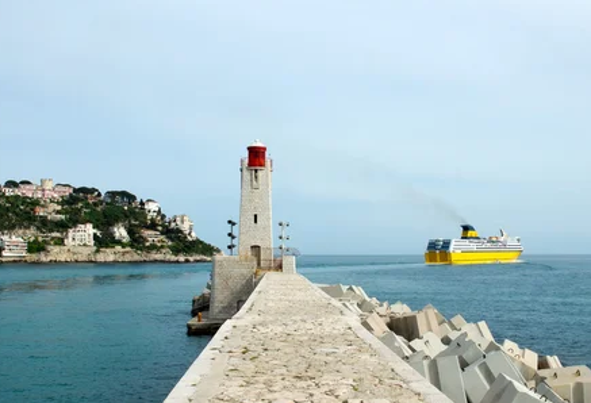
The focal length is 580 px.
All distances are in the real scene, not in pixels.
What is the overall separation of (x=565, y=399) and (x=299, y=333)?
4057 millimetres

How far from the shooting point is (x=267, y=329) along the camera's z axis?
9.70 metres

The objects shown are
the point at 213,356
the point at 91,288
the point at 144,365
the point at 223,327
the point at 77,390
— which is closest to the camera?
the point at 213,356

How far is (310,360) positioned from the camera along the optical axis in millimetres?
7129

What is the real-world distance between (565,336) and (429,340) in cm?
1286

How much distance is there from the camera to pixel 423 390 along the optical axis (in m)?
5.71

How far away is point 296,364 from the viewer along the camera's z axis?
22.5 ft

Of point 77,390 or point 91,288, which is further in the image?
point 91,288

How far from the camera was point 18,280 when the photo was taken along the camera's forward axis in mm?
58458

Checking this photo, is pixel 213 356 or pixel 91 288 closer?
pixel 213 356

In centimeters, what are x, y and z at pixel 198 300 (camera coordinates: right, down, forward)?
(-496, 507, 2918)

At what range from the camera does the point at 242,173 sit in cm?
2653

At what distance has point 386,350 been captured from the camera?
7.76 m

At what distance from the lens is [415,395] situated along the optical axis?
18.3 ft

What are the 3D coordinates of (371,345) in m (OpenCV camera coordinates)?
(1.06, 2.04, 8.24)

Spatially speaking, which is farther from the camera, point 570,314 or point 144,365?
point 570,314

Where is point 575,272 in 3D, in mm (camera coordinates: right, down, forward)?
(35087, 9018, 75583)

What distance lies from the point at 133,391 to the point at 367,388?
29.8 ft

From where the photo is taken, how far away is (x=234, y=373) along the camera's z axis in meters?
6.32

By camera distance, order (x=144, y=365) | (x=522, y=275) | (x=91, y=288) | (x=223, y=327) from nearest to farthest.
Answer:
1. (x=223, y=327)
2. (x=144, y=365)
3. (x=91, y=288)
4. (x=522, y=275)

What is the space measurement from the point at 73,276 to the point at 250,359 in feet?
219

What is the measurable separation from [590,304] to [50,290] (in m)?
38.7

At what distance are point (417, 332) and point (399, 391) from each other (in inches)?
304
